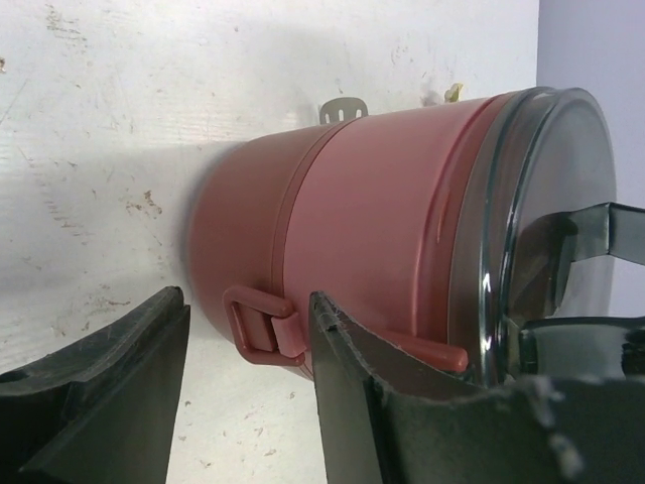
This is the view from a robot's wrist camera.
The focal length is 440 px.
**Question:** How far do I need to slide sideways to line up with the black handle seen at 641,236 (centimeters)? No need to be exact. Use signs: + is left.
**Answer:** -17

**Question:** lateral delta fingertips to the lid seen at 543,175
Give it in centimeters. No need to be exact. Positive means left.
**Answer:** -10

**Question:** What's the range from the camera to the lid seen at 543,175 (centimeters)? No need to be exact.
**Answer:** 15

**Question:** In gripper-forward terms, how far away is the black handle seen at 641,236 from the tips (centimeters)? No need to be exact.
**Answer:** 4

